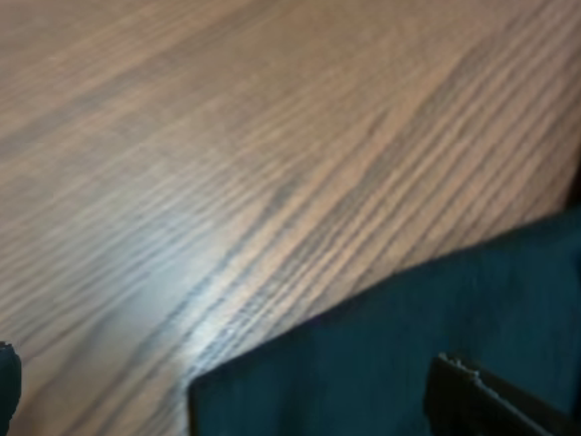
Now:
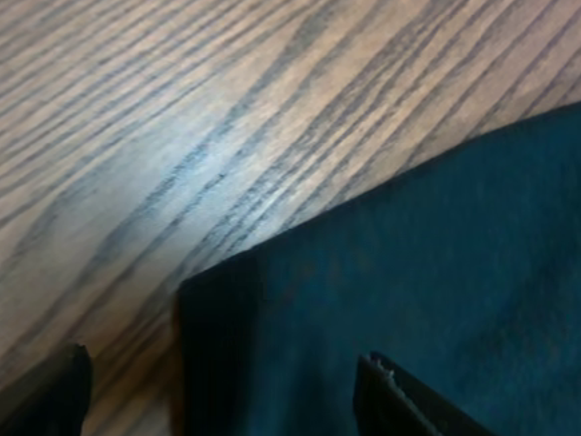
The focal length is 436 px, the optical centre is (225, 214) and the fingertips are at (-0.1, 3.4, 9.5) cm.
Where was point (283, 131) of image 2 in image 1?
[264, 267]
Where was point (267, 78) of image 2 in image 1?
[252, 229]
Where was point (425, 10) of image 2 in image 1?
[360, 180]
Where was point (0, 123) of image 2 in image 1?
[65, 263]
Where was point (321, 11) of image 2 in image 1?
[289, 182]
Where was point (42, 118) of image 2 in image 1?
[93, 258]
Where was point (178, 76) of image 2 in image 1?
[190, 228]
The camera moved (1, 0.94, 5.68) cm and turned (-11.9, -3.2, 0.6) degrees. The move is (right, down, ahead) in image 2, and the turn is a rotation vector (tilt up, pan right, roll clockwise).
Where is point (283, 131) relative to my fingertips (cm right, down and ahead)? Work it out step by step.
Same point in image 1: (264, 267)
Lens distortion: small
Corrected for the turn = (264, 267) rotated by (11.9, 3.2, -0.6) degrees = (289, 176)
Shift in y = 176 - 131 = 45 px
Pixels from centre = 176 - 214 = -38 px
Depth = (focal length · move down - pixels from centre · move ahead) / shift = (436 · 0.94 - (-38) · 5.68) / 45 = (409.84 - (-215.84)) / 45 = 625.68 / 45 = 13.9 cm
Right of the camera = (x - centre x) · depth / focal length = (283 - 225) · 13.9 / 436 = 1.8 cm
Down from the camera = (y - centre y) · depth / focal length = (131 - 214) · 13.9 / 436 = -2.6 cm
From the fingertips = (right, down, depth) - fingertips = (1.8, -2.6, 13.9) - (-0.1, 3.4, 9.5) = (1.9, -6.0, 4.4) cm
Between the fingers? no
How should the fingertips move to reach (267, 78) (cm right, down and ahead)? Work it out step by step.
Same point in image 1: (252, 229)
Lens distortion: small
Corrected for the turn = (252, 229) rotated by (11.9, 3.2, -0.6) degrees = (277, 137)
Shift in y = 137 - 78 = 59 px
Pixels from centre = 137 - 214 = -77 px
Depth = (focal length · move down - pixels from centre · move ahead) / shift = (436 · 0.94 - (-77) · 5.68) / 59 = (409.84 - (-437.36)) / 59 = 847.2 / 59 = 14.4 cm
Right of the camera = (x - centre x) · depth / focal length = (267 - 225) · 14.4 / 436 = 1.4 cm
Down from the camera = (y - centre y) · depth / focal length = (78 - 214) · 14.4 / 436 = -4.5 cm
From the fingertips = (right, down, depth) - fingertips = (1.4, -4.5, 14.4) - (-0.1, 3.4, 9.5) = (1.5, -7.9, 4.9) cm
Between the fingers? no
